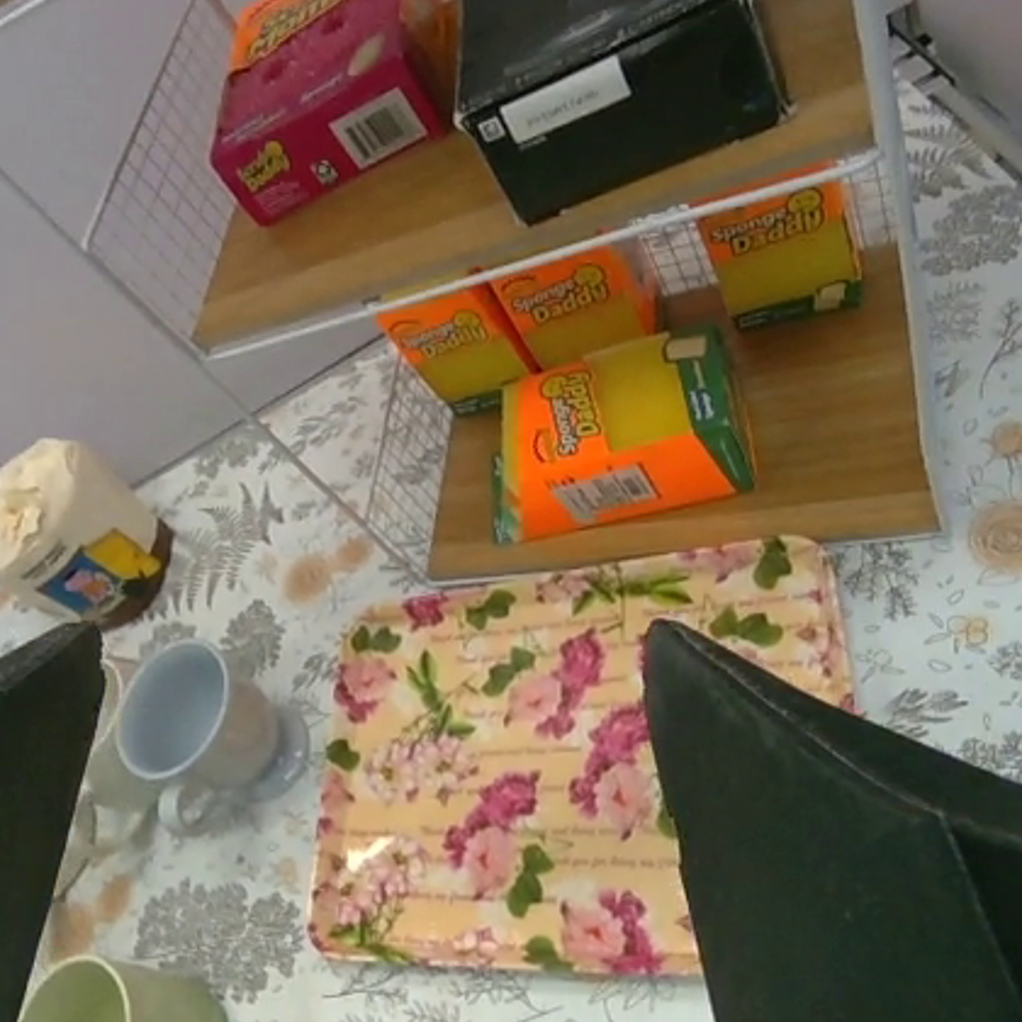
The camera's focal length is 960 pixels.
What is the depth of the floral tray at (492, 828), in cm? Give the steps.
True size ~ 21.1 cm
Edges: (580, 573), (580, 969)
Apparent size = 969 - 573 = 396 px
Depth = focal length * true size / apparent size = 960 * 21.1 / 396 = 51.2 cm
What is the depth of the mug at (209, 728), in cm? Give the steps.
True size ~ 8.5 cm
Edges: (136, 778), (261, 694)
Apparent size = sqrt((261 - 136)**2 + (778 - 694)**2) = 151 px
Depth = focal length * true size / apparent size = 960 * 8.5 / 151 = 54.0 cm
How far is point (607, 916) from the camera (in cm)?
46.5
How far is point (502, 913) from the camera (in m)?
0.493
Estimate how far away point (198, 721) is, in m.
0.596
